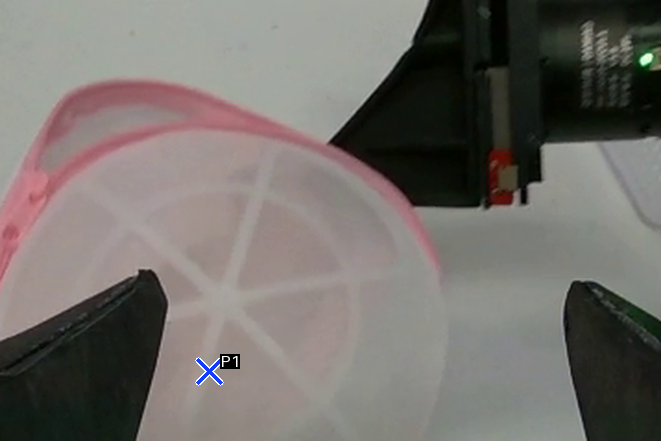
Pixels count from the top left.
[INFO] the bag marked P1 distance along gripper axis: 2.3 cm
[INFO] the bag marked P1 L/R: left
